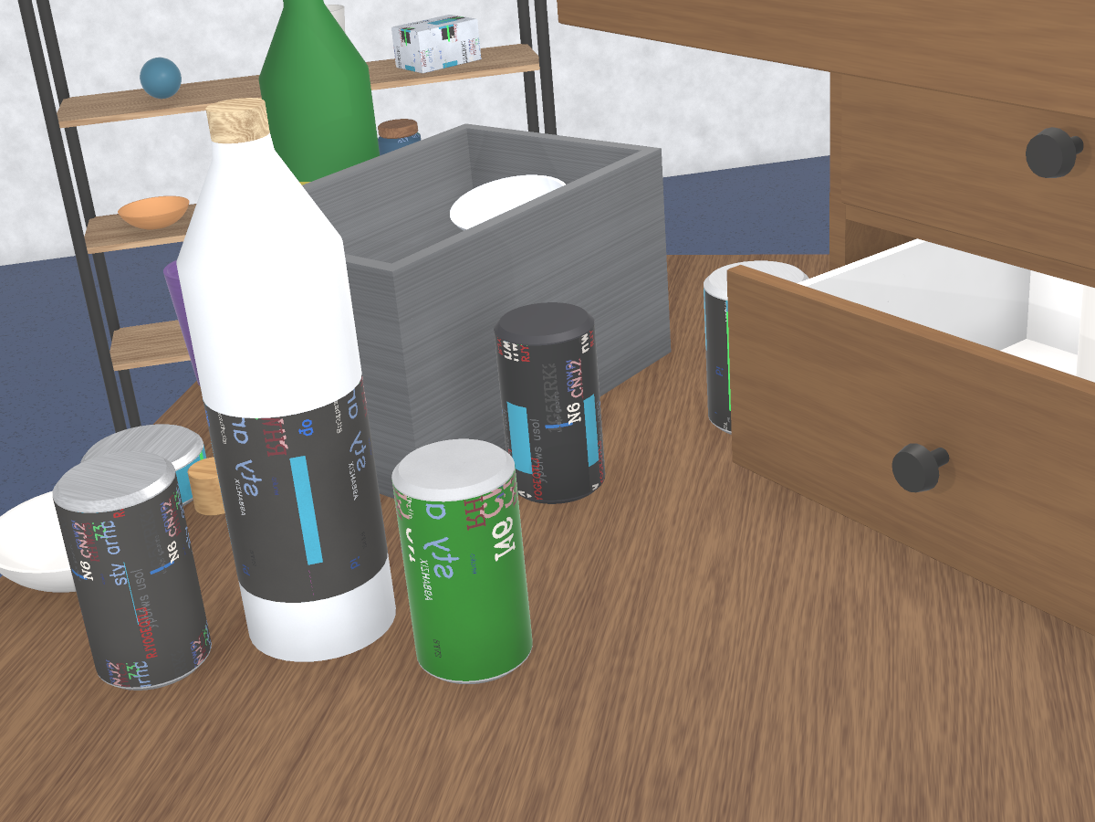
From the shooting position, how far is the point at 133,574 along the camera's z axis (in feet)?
2.638

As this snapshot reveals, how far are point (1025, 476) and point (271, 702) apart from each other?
0.426 metres

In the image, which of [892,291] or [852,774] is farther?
[892,291]

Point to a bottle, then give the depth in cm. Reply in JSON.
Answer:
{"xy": [284, 399], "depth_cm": 78.2}

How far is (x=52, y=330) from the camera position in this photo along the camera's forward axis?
11.084 feet

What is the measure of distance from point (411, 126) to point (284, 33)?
986mm

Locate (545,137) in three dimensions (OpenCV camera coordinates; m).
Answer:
(-0.002, -0.220, 1.197)

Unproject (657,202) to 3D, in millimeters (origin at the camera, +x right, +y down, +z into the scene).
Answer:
(85, -161, 1152)

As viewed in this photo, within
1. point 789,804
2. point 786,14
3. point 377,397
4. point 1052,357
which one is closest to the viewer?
point 786,14

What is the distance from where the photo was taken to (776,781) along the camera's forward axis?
0.727 metres

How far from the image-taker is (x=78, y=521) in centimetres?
79.1

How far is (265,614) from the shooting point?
2.774 feet

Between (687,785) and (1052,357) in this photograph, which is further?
(1052,357)

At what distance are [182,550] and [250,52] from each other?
10.236ft

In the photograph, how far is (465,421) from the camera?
1.023 meters

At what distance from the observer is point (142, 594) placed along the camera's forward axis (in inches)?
31.89

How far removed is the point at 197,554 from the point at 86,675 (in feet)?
0.444

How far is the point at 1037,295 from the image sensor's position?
1117 mm
